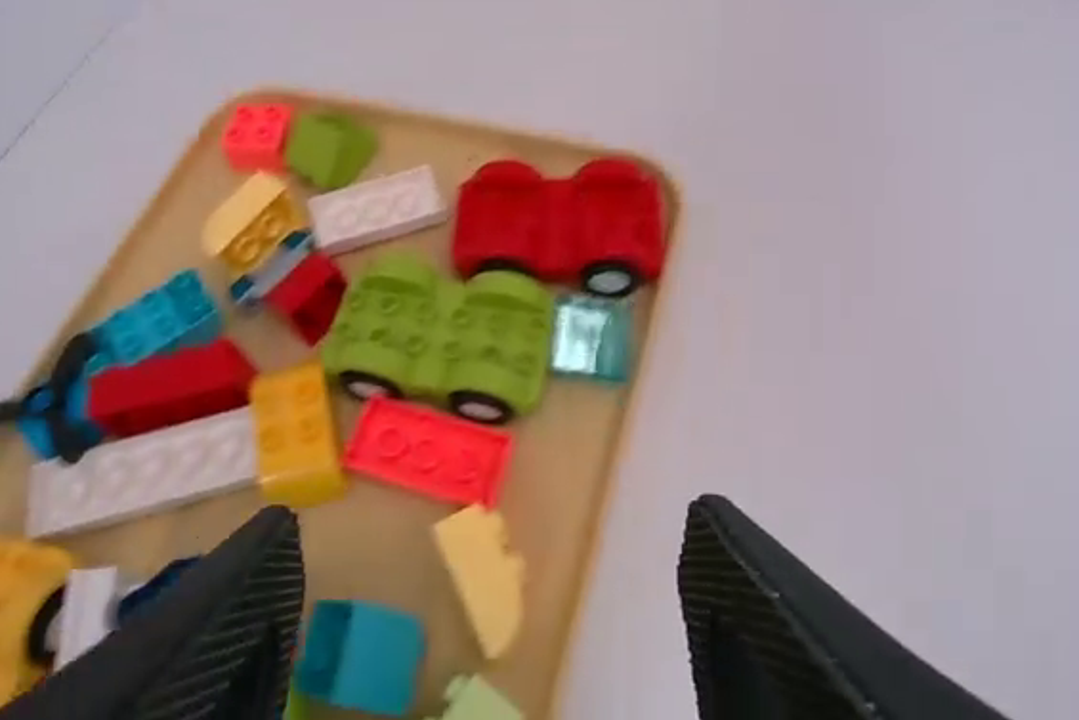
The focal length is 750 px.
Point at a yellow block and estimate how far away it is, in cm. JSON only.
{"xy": [296, 432], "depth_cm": 30.3}
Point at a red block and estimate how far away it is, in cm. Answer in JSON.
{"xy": [432, 449], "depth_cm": 30.1}
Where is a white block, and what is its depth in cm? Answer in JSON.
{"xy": [380, 211], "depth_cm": 36.9}
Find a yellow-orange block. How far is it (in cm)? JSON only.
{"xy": [253, 220], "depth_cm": 35.6}
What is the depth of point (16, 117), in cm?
44.1
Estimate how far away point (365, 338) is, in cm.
31.6
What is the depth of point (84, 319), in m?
0.368
